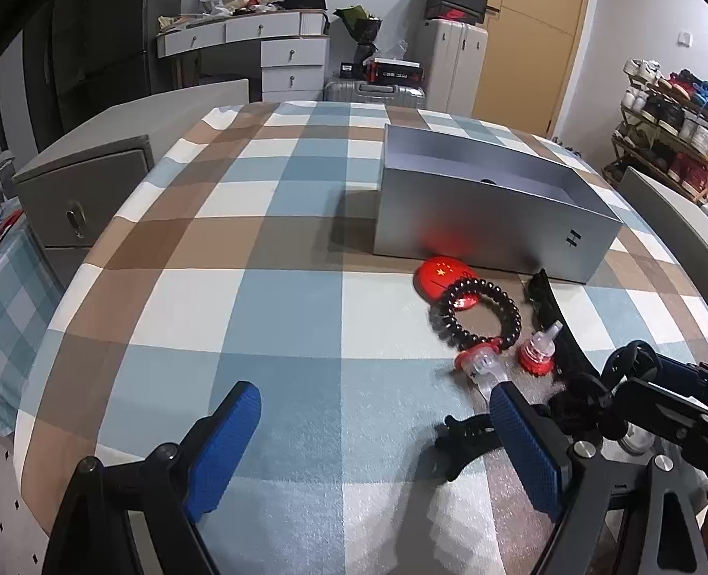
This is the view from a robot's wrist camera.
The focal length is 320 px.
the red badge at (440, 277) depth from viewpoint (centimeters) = 19.1
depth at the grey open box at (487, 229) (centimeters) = 18.8
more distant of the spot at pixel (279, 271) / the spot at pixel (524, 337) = spot at pixel (279, 271)
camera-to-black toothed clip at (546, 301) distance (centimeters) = 17.7
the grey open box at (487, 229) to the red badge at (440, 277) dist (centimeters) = 4.5
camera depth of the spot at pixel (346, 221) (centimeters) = 24.0
